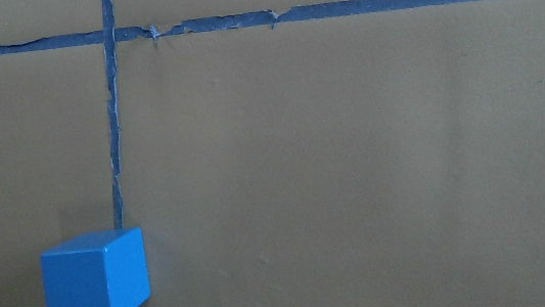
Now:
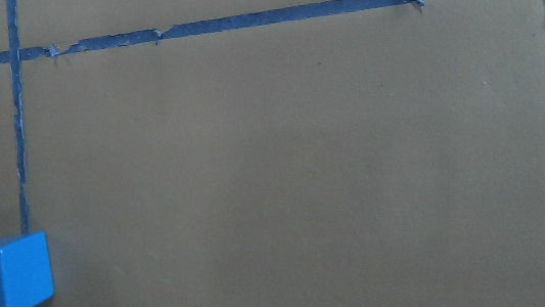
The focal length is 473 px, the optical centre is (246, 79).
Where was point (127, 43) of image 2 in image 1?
[238, 25]
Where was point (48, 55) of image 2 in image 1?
[148, 36]
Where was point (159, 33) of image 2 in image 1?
[275, 15]
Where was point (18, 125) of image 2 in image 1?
[113, 111]
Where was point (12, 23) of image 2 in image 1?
out of view
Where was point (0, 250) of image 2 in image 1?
[105, 248]
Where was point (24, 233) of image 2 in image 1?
[118, 229]
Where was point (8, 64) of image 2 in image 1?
[102, 45]
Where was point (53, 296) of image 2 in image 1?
[149, 298]
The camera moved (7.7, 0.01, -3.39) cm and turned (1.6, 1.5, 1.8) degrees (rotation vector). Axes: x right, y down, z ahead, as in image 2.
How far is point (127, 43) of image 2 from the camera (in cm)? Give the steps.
In image 1: (238, 25)
Lens distortion: small
Without the rotation = (238, 25) rotated by (-1.6, -1.5, -1.8) degrees = (224, 39)
Parallax in x = 224 - 127 = 97 px
Pixels from centre = 224 - 246 = -22 px
Depth = (focal length * move right - pixels from centre * move ahead) / parallax = (473 * 7.7 - (-22) * (-3.39)) / 97 = (3642.1 - 74.58) / 97 = 3567.52 / 97 = 36.8 cm
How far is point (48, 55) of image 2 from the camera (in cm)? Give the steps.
In image 1: (148, 36)
Lens distortion: small
Without the rotation = (148, 36) rotated by (-1.6, -1.5, -1.8) degrees = (134, 52)
Parallax in x = 134 - 48 = 86 px
Pixels from centre = 134 - 246 = -112 px
Depth = (focal length * move right - pixels from centre * move ahead) / parallax = (473 * 7.7 - (-112) * (-3.39)) / 86 = (3642.1 - 379.68) / 86 = 3262.42 / 86 = 37.9 cm
